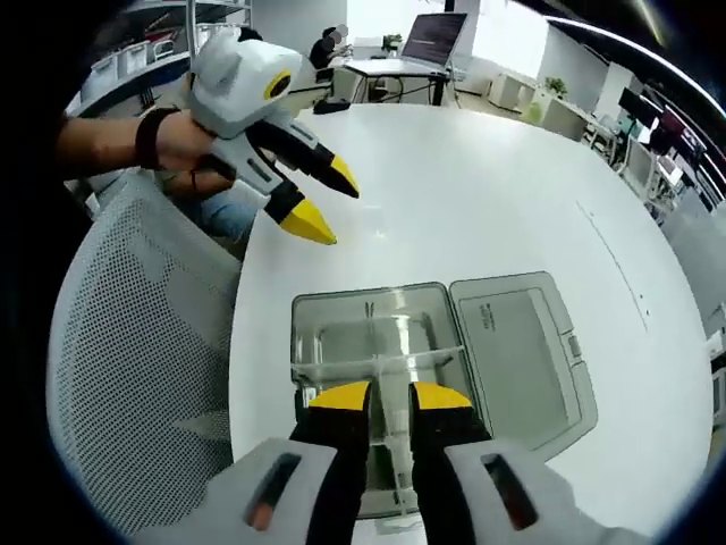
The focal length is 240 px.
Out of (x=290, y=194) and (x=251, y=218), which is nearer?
(x=290, y=194)

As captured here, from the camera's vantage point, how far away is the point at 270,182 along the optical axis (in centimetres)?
15.9

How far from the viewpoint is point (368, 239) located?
10.49 inches

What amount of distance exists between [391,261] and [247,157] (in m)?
0.171

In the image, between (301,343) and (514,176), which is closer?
(301,343)

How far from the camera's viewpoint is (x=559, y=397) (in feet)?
0.467

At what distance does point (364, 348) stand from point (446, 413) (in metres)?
0.128

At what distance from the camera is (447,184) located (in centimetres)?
33.4

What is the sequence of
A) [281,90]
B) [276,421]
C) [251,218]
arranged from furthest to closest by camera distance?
[251,218] > [276,421] > [281,90]

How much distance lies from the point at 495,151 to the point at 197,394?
62.7cm

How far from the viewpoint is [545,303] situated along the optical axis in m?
0.192

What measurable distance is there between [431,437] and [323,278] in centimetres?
19.5

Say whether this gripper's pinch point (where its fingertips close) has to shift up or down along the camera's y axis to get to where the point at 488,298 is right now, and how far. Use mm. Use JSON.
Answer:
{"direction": "up", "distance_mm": 38}

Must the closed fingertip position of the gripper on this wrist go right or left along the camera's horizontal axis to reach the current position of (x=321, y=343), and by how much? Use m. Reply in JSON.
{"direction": "left", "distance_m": 0.063}

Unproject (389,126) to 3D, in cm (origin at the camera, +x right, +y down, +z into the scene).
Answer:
(1.7, -33.3, 45.6)

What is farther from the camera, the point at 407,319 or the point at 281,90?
the point at 407,319

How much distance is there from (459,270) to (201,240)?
277 millimetres

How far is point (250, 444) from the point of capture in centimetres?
14.2

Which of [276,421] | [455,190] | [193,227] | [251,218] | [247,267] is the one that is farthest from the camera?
[251,218]

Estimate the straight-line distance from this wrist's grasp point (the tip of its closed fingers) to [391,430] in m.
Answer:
0.072

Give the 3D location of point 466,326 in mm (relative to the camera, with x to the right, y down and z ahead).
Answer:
(65, 38, 174)

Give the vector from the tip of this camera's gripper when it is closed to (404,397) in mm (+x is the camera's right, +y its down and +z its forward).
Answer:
(7, 41, 48)

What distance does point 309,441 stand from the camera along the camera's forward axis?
0.065 m

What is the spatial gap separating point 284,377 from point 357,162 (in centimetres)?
32.9

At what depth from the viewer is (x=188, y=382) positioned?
6.04 inches

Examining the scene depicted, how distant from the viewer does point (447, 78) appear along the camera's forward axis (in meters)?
0.561

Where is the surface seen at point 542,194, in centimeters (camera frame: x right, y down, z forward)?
(29.4, -15.1, 34.9)
